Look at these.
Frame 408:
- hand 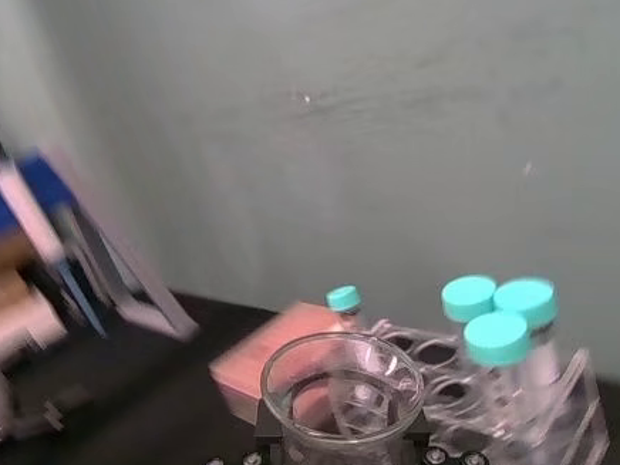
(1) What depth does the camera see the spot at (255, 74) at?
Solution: 908mm.
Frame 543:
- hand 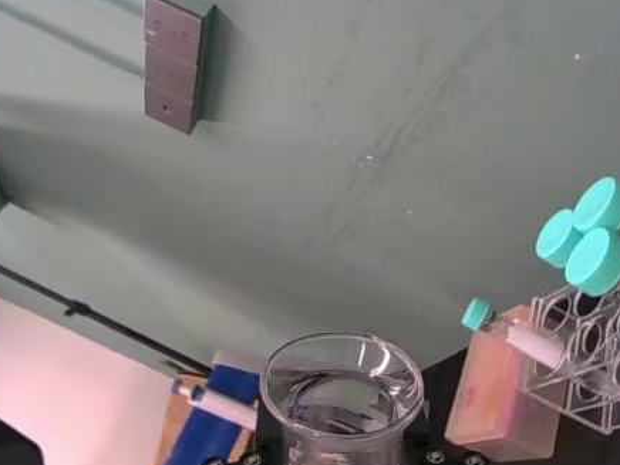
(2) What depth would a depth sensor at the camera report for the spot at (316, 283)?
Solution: 1325mm.
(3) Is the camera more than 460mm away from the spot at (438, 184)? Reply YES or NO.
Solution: YES.
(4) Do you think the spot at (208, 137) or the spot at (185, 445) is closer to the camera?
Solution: The spot at (185, 445).
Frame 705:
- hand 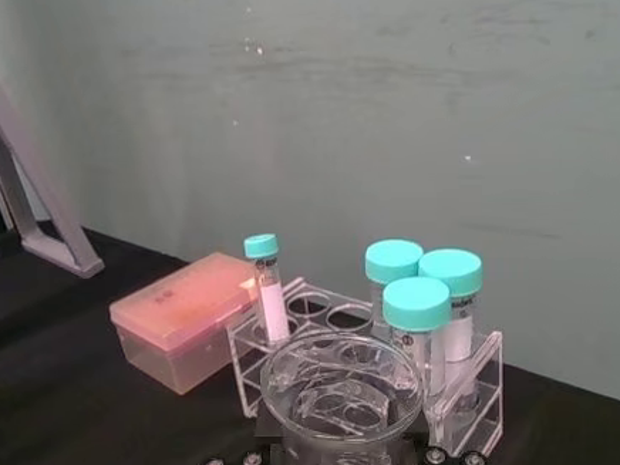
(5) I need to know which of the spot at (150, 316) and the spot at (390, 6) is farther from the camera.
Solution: The spot at (390, 6).
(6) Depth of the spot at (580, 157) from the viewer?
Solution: 591mm.
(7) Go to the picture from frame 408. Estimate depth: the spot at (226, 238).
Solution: 1210mm.
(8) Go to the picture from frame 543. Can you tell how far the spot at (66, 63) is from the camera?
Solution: 984mm.
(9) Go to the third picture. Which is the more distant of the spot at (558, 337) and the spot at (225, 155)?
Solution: The spot at (225, 155).
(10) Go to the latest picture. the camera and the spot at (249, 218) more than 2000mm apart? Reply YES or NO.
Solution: NO.
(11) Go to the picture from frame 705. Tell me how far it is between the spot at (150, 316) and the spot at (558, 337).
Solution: 506mm.
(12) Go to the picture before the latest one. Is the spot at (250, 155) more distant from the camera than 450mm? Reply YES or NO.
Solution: YES.
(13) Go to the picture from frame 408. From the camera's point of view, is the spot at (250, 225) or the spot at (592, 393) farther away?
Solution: The spot at (250, 225).
